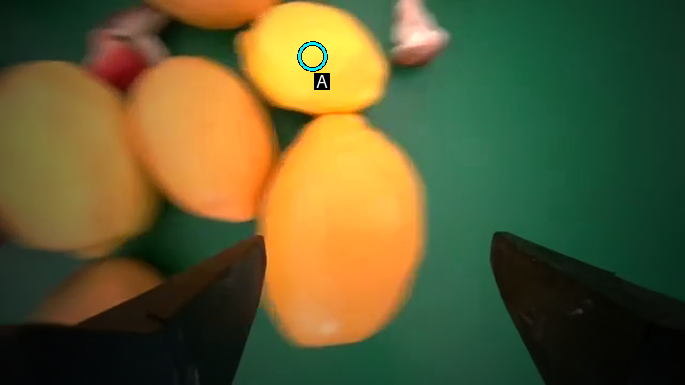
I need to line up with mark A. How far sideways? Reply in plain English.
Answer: Taken left-right from the claw, mark A is located 2.5 cm left.
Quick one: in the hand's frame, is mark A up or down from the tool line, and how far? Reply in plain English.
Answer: The TCP, moving up or down in the tool frame to center on mark A, needs to go 5.9 cm up.
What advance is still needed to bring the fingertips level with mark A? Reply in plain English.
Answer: Moving straight along its axis, the tool tip reaches the level of mark A after 8.4 cm.
